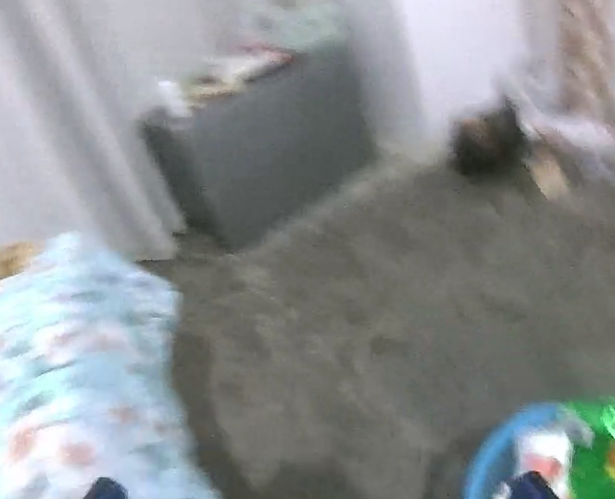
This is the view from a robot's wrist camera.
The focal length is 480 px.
Q: Would you say the surface at (254, 327) or the surface at (289, 62) is farther from the camera?
A: the surface at (289, 62)
Q: How far from the camera would you say the surface at (549, 270) is? A rough figure will do.
A: 96 centimeters
Q: I'd like the distance from the camera to the surface at (261, 31). A rough figure will do.
A: 131 centimeters
Q: Which one is more distant from the lens: the surface at (543, 217) or the surface at (414, 411)?
A: the surface at (543, 217)
